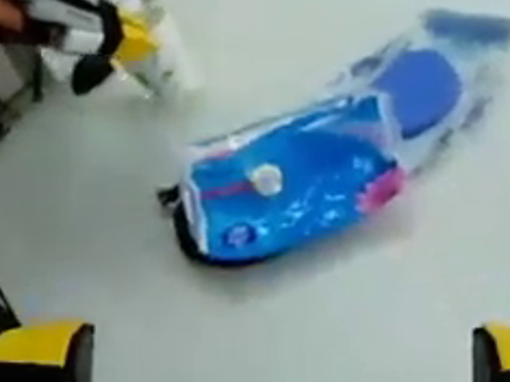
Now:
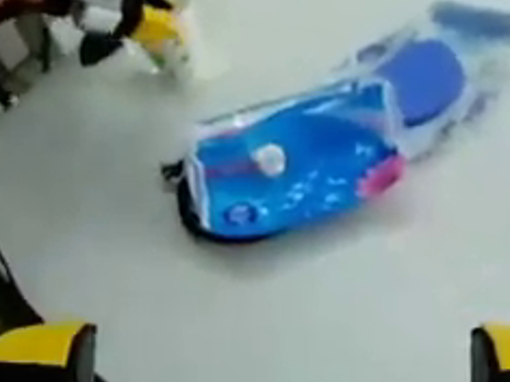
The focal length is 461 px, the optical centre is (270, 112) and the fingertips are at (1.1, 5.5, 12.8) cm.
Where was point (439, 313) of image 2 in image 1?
[440, 324]
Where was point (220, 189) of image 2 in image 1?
[217, 211]
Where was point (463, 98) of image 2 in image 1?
[460, 106]
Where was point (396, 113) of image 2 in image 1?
[393, 124]
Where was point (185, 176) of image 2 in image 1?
[181, 201]
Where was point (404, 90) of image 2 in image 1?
[400, 100]
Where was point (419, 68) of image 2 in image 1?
[414, 78]
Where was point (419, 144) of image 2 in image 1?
[418, 155]
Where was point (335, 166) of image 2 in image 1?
[333, 182]
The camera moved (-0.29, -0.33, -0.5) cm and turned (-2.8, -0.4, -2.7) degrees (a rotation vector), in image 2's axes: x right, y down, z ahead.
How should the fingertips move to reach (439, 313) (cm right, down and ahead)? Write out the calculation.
Same point in image 1: (440, 324)
Lens distortion: too large to triangulate
Depth ~ 21.8 cm
Right of the camera ~ 9.0 cm
Down from the camera ~ 10.8 cm
Offset = (right, down, depth) - fingertips = (9.0, 10.8, 21.8) - (1.1, 5.5, 12.8) = (7.9, 5.3, 9.0) cm
Between the fingers? no
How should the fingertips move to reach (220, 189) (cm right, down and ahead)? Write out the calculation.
Same point in image 1: (217, 211)
Lens distortion: small
With the camera's turn undone = (217, 211) rotated by (2.8, 0.4, 2.7) degrees = (217, 185)
Disparity in y = 185 - 189 = -4 px, too small to triangulate
Depth ~ 28.5 cm
Right of the camera = (x - centre x) * depth / focal length = (220 - 270) * 28.5 / 461 = -3.1 cm
Down from the camera = (y - centre y) * depth / focal length = (189 - 112) * 28.5 / 461 = 4.8 cm
Offset = (right, down, depth) - fingertips = (-3.1, 4.8, 28.5) - (1.1, 5.5, 12.8) = (-4.2, -0.7, 15.7) cm
Between the fingers? no
